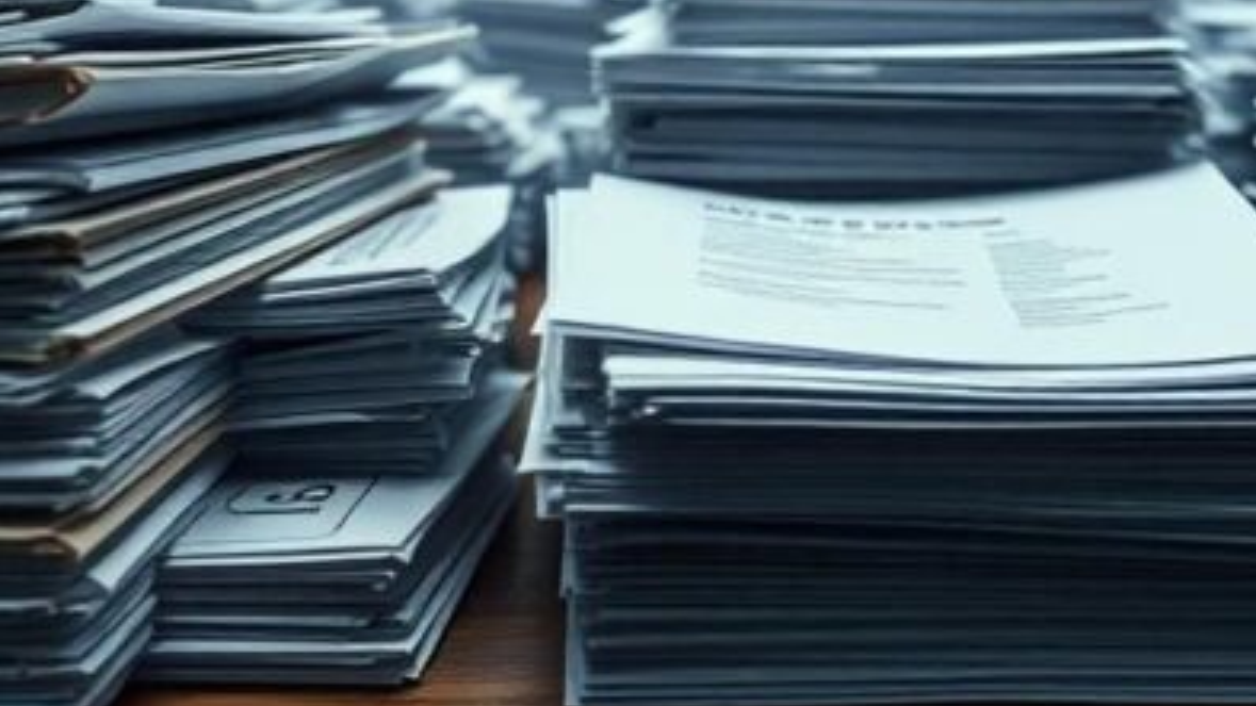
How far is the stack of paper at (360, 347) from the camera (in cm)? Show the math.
Endpoints: (204, 325), (510, 325)
Physical size ≈ 10.1 cm
Apparent size = 510 - 204 = 306 px
Focal length ≈ 2460 px
Distance from the camera = focal length * physical size / apparent size = 2460 * 10.1 / 306 = 81.2 cm
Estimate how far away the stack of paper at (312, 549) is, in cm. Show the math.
Endpoints: (147, 672), (525, 378)
Physical size ≈ 14.0 cm
Apparent size = sqrt((525 - 147)^2 + (672 - 378)^2) = 479 px
Distance from the camera = focal length * physical size / apparent size = 2460 * 14.0 / 479 = 71.9 cm
